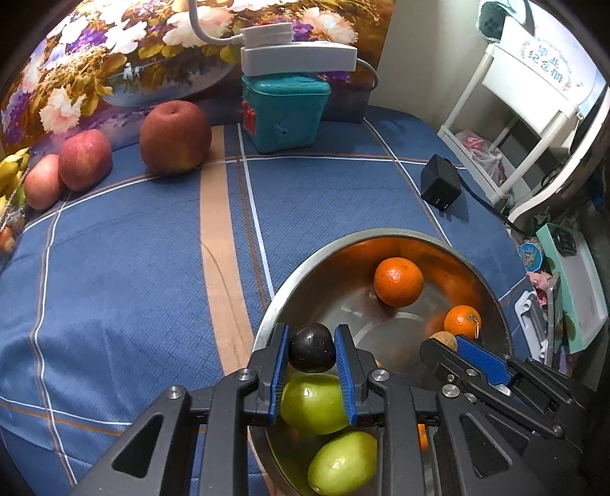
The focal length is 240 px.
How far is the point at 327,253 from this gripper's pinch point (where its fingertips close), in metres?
0.052

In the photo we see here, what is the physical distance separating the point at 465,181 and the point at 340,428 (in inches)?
15.68

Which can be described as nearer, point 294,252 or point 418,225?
point 294,252

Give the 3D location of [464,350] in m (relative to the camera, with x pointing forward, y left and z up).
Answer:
(0.134, -0.112, -0.059)

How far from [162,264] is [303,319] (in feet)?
0.375

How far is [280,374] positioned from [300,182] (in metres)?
0.181

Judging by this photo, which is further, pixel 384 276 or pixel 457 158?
pixel 457 158

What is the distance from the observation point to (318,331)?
0.121 metres

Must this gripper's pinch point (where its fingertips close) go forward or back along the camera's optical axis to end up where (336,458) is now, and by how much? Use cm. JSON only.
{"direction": "back", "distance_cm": 3.1}

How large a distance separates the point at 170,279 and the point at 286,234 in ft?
0.319

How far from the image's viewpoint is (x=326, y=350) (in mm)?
116

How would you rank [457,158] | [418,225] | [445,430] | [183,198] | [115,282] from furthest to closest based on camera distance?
[457,158] > [418,225] > [183,198] > [115,282] > [445,430]

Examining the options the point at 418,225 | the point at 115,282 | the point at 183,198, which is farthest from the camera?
the point at 418,225

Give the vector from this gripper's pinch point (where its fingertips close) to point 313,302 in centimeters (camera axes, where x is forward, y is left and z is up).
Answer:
(2.8, -0.4, 1.2)

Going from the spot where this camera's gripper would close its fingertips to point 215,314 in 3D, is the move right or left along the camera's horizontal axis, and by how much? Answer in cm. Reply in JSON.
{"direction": "left", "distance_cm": 6.3}

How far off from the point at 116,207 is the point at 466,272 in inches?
13.47

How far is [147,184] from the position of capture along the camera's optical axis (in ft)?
0.606

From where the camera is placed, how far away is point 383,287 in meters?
0.165

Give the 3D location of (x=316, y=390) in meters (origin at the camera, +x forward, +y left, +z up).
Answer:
(0.116, -0.004, -0.067)

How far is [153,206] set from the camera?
17.5 centimetres

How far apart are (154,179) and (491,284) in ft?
1.304

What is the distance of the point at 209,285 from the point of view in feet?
0.511

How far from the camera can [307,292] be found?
0.490 ft

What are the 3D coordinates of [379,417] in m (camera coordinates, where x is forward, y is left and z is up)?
(0.067, -0.025, -0.052)

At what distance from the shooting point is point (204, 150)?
195 millimetres

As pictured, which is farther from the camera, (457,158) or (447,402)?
(457,158)

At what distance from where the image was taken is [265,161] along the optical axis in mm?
224
